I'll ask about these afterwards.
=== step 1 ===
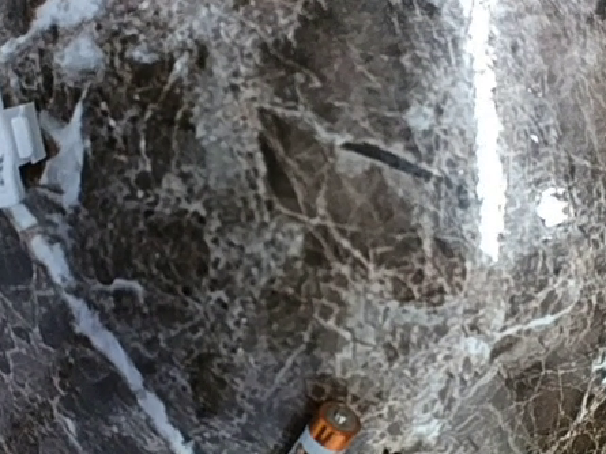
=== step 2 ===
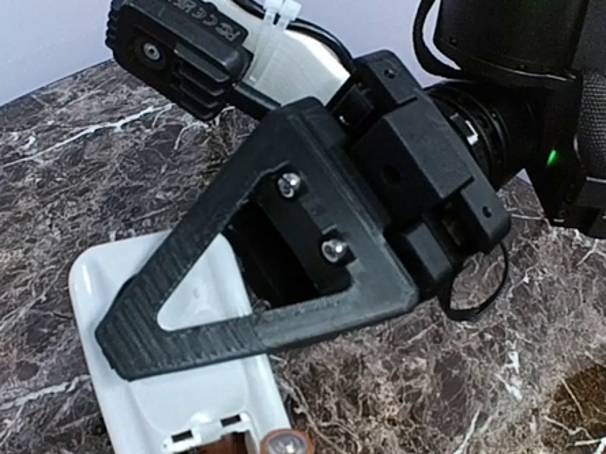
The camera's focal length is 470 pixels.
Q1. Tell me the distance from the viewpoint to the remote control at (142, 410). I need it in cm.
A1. Relative to the camera, the remote control at (142, 410) sits at a depth of 10.5 cm.

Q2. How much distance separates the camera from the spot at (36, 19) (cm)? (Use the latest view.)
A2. The spot at (36, 19) is at a depth of 48.3 cm.

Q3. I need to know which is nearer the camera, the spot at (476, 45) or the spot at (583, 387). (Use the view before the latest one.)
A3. For the spot at (476, 45) versus the spot at (583, 387), closer to the camera is the spot at (476, 45).

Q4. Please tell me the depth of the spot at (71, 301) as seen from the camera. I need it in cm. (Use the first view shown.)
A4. Looking through the camera, the spot at (71, 301) is about 8.8 cm away.

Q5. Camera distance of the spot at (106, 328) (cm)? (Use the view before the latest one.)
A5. The range from the camera to the spot at (106, 328) is 9.1 cm.

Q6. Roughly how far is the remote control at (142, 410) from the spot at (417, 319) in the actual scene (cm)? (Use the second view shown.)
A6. The distance from the remote control at (142, 410) to the spot at (417, 319) is 27.7 cm.

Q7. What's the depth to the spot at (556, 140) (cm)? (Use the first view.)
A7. The picture puts the spot at (556, 140) at a depth of 7.9 cm.

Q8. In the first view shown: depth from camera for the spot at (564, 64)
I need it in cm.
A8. The spot at (564, 64) appears at a camera distance of 7.4 cm.

